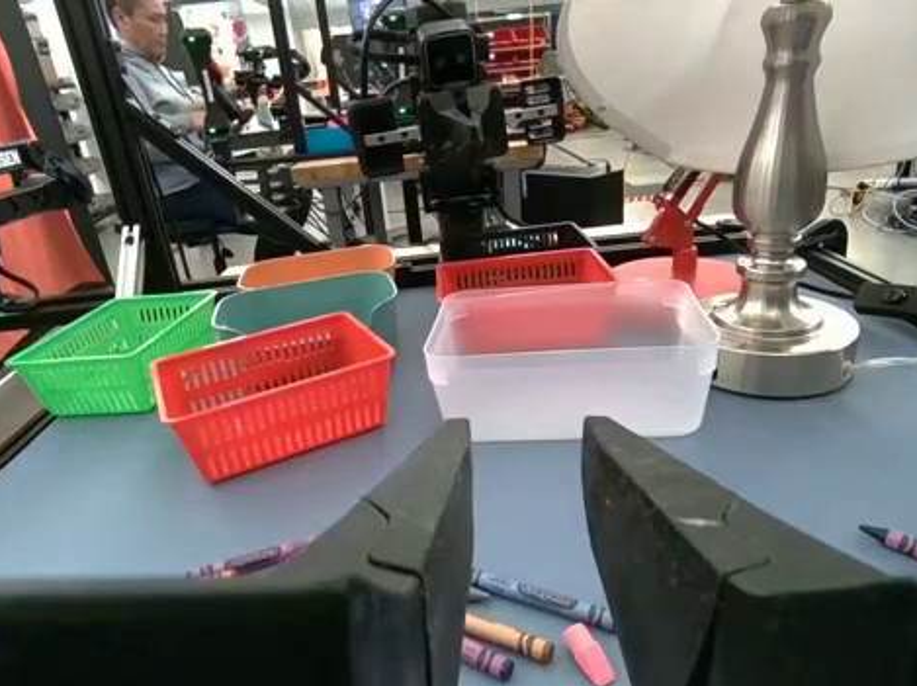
Say the depth of the purple crayon at pixel <902, 544>.
29.7 centimeters

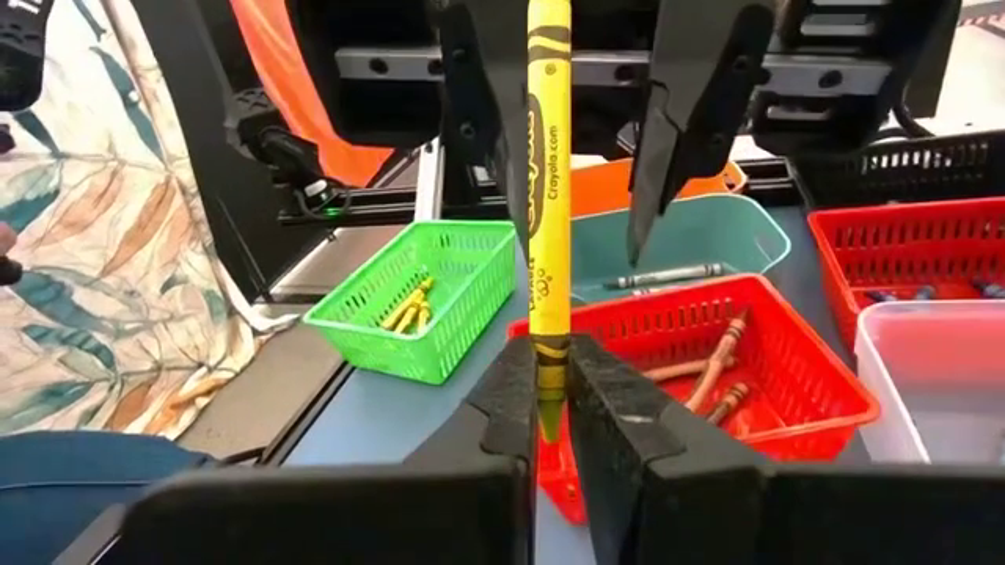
Say the depth of the red basket at pixel <807, 405>.
24.7 centimeters

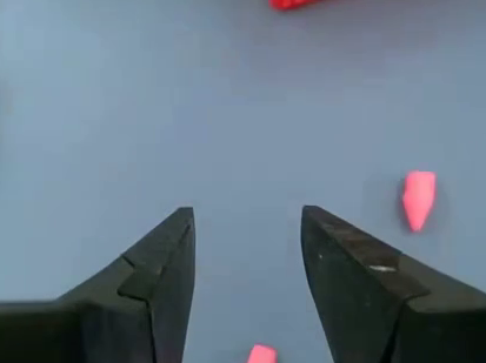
Say the depth of the pink stub at pixel <421, 179>.
16.4 centimeters

